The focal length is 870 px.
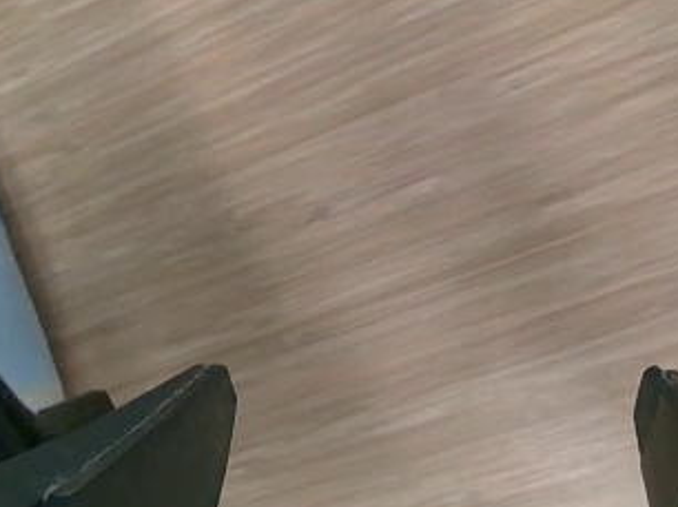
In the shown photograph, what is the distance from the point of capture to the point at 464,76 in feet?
0.95

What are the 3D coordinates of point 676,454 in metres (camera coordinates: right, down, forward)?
(0.051, 0.030, 0.125)

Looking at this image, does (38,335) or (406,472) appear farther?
(38,335)

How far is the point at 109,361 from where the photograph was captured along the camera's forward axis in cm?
34.4

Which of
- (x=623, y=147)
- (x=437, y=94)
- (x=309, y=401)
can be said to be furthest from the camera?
(x=309, y=401)

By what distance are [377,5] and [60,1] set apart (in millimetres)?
124

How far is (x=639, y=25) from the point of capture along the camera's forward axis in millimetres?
270

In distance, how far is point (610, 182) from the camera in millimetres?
276

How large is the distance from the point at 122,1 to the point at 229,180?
7.7cm

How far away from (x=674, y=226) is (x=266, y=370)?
6.02 inches

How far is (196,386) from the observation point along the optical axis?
0.14 metres

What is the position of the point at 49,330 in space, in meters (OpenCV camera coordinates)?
(-0.112, 0.031, 0.353)

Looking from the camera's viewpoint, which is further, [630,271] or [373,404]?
[373,404]

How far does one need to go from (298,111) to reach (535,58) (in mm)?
85

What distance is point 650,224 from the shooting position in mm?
272

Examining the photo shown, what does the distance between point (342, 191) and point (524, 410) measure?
0.325 feet

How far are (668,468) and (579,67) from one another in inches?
7.00

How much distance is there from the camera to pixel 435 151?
0.971 feet

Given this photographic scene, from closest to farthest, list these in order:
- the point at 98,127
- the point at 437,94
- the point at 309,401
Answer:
the point at 437,94, the point at 309,401, the point at 98,127

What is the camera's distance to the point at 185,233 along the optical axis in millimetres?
330

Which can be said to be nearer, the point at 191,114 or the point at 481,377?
the point at 481,377

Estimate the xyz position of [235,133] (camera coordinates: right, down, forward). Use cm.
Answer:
(-3.6, -4.3, 32.1)

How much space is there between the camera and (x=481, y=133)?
0.951 ft
